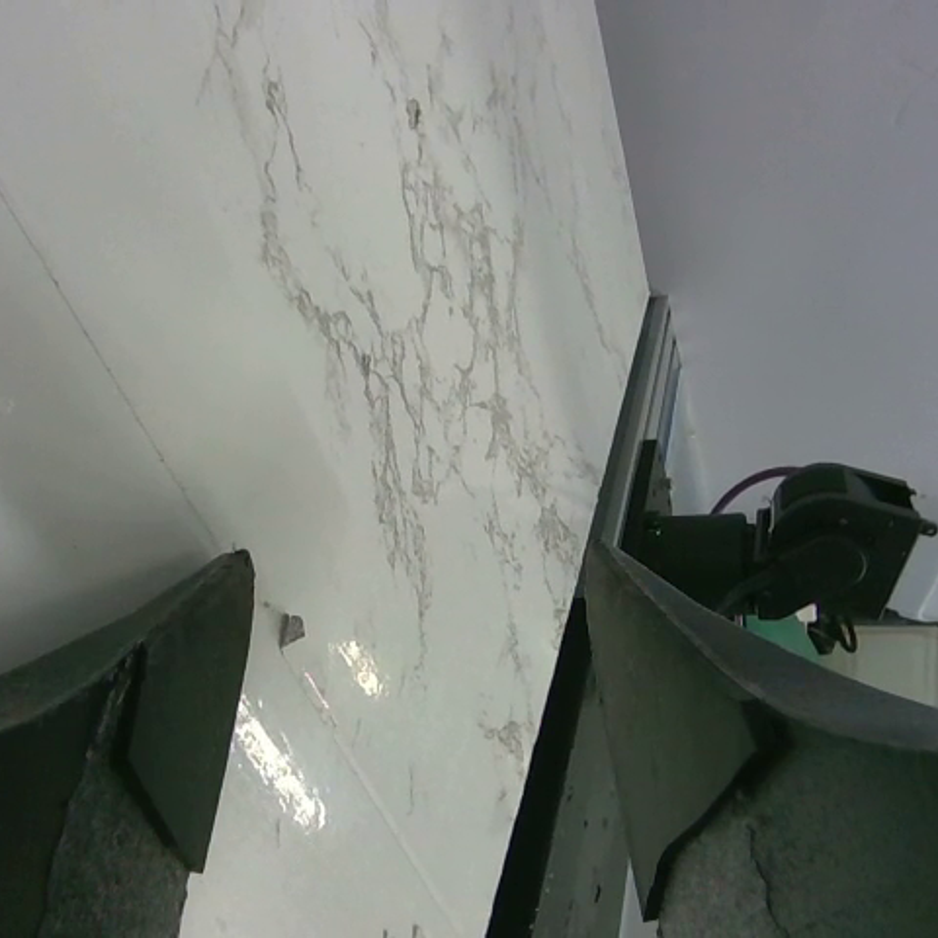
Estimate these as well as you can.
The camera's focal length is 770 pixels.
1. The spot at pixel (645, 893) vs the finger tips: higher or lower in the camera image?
lower
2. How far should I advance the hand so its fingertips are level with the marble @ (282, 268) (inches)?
2.7in
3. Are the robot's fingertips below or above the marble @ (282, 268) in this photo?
below
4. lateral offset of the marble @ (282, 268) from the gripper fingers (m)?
left 0.031m
